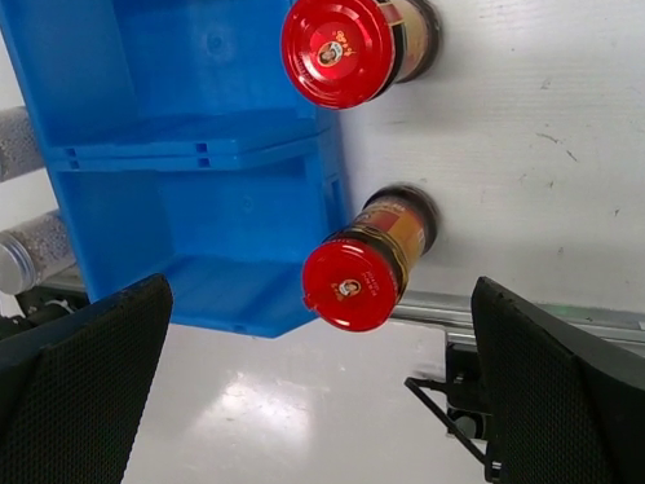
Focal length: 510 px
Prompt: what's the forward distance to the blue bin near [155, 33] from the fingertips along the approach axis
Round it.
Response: 0.36 m.

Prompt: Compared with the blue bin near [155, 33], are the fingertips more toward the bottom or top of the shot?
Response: Bottom.

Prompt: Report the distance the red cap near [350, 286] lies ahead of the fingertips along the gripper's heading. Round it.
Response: 0.10 m.

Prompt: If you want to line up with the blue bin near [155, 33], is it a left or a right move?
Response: Left.

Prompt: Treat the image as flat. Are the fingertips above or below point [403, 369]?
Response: Above.

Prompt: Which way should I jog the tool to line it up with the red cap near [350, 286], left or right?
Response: Right.

